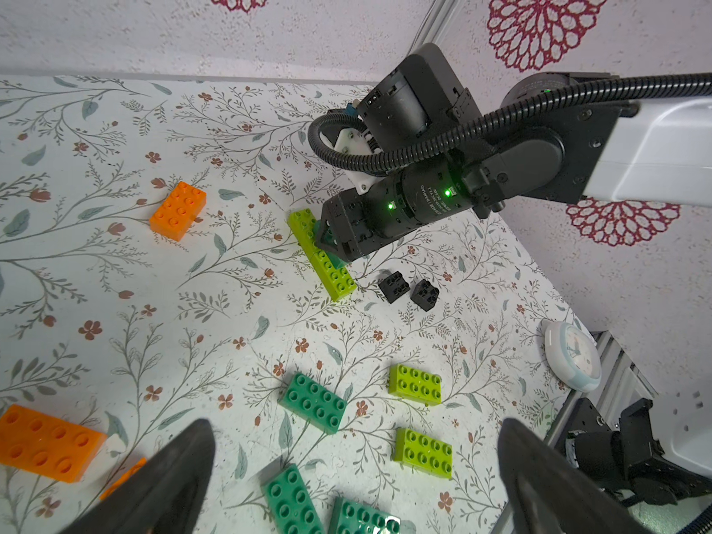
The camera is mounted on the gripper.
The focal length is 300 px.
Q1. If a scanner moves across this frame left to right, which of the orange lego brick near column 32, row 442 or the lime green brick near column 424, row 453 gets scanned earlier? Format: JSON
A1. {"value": "the orange lego brick"}

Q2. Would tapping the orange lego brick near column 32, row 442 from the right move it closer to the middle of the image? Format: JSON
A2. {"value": "no"}

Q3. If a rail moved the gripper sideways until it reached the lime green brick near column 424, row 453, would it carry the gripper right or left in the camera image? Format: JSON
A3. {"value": "right"}

